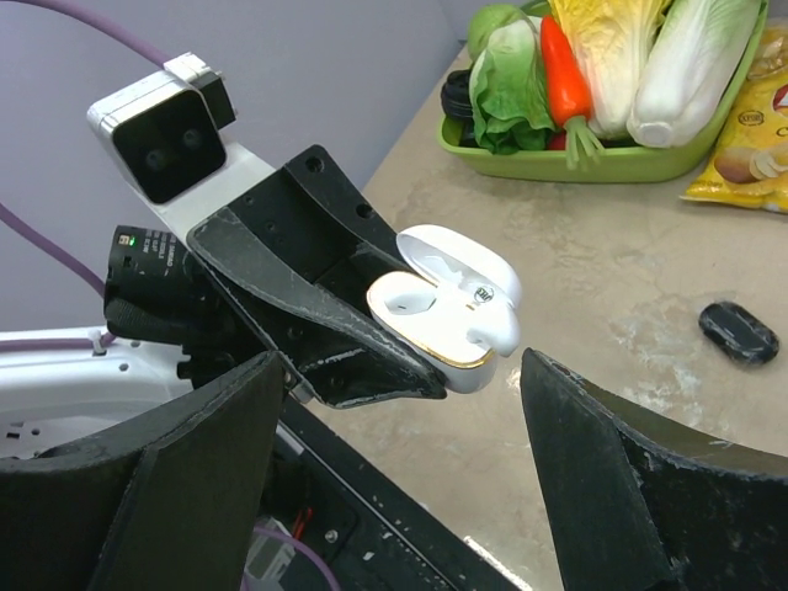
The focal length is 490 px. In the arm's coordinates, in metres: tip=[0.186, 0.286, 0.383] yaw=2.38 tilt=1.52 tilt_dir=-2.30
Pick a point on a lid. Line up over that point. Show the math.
Lid: at (438, 253)
Going straight down, the gripper lands at: (428, 384)
Gap right in the image ≈ 0.014 m
Gap up in the image ≈ 0.040 m
Image right, in the arm's axes = (cos(yaw), sin(yaw)) = (cos(2.38), sin(2.38)) = (-0.724, 0.690)
Image up, in the arm's axes = (-sin(yaw), cos(yaw)) = (-0.690, -0.724)
Move = gap right × image right + gap up × image up = 0.014 × (-0.724, 0.690) + 0.040 × (-0.690, -0.724) = (-0.038, -0.019) m
Goal = tip + move = (0.186, 0.286) + (-0.038, -0.019) = (0.148, 0.267) m
Distance to move = √((-0.038)² + (-0.019)²) = 0.042 m
Lined up already (within 0.02 m)? 0.042 ≥ 0.02, so no
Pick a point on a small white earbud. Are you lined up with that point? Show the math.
Small white earbud: at (416, 301)
Going straight down, the gripper lands at: (428, 384)
Gap right in the image ≈ 0.001 m
Gap up in the image ≈ 0.029 m
Image right, in the arm's axes = (cos(yaw), sin(yaw)) = (cos(2.38), sin(2.38)) = (-0.724, 0.690)
Image up, in the arm's axes = (-sin(yaw), cos(yaw)) = (-0.690, -0.724)
Move = gap right × image right + gap up × image up = 0.001 × (-0.724, 0.690) + 0.029 × (-0.690, -0.724) = (-0.021, -0.020) m
Goal = tip + move = (0.186, 0.286) + (-0.021, -0.020) = (0.165, 0.266) m
Distance to move = √((-0.021)² + (-0.020)²) = 0.029 m
Lined up (within 0.02 m)? 0.029 ≥ 0.02, so no
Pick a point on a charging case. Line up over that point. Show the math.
Charging case: at (463, 276)
Going straight down, the gripper lands at: (428, 384)
Gap right in the image ≈ 0.019 m
Gap up in the image ≈ 0.033 m
Image right, in the arm's axes = (cos(yaw), sin(yaw)) = (cos(2.38), sin(2.38)) = (-0.724, 0.690)
Image up, in the arm's axes = (-sin(yaw), cos(yaw)) = (-0.690, -0.724)
Move = gap right × image right + gap up × image up = 0.019 × (-0.724, 0.690) + 0.033 × (-0.690, -0.724) = (-0.037, -0.011) m
Goal = tip + move = (0.186, 0.286) + (-0.037, -0.011) = (0.149, 0.275) m
Distance to move = √((-0.037)² + (-0.011)²) = 0.039 m
Lined up already (within 0.02 m)? 0.039 ≥ 0.02, so no
